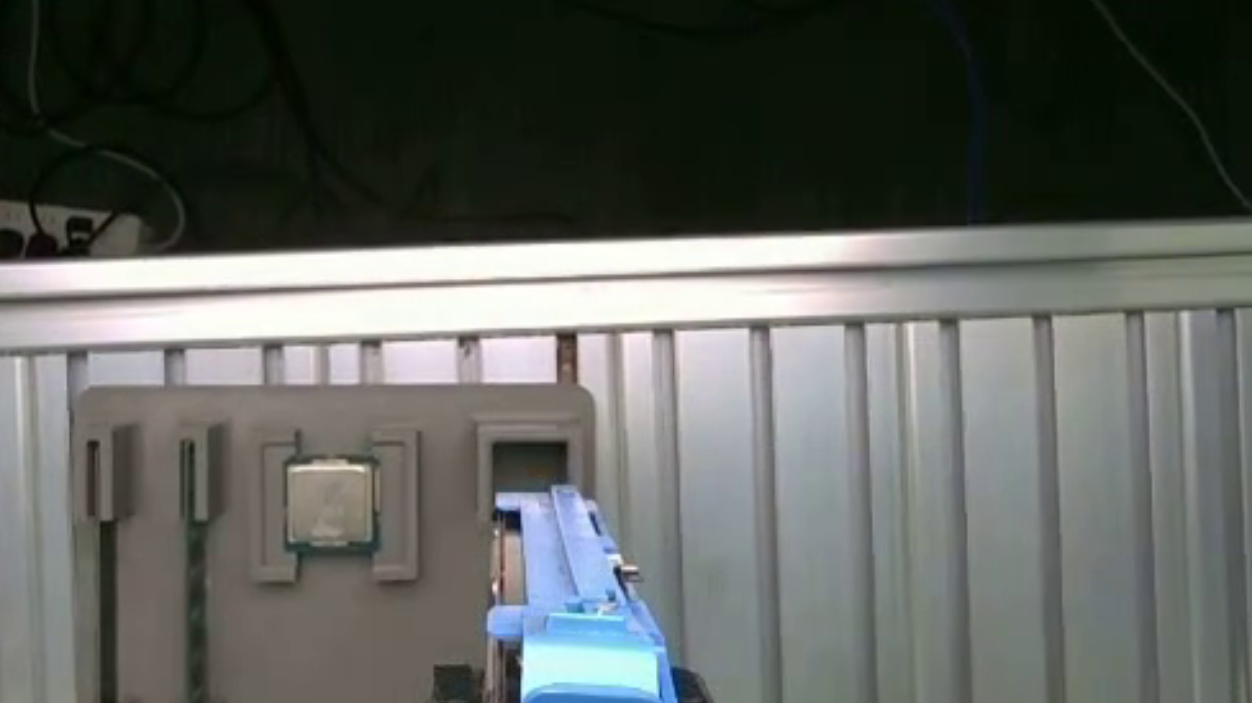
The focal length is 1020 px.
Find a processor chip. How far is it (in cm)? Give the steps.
Position in the image: (329, 488)
Edge pixels: (330, 457), (330, 550)
Apparent size = 550 − 457 = 93 px
Physical size ≈ 3.6 cm
Depth = focal length × physical size ÷ apparent size = 1020 × 3.6 ÷ 93 = 39.5 cm
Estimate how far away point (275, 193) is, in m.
1.250
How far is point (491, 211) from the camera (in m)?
1.255
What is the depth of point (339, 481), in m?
0.393
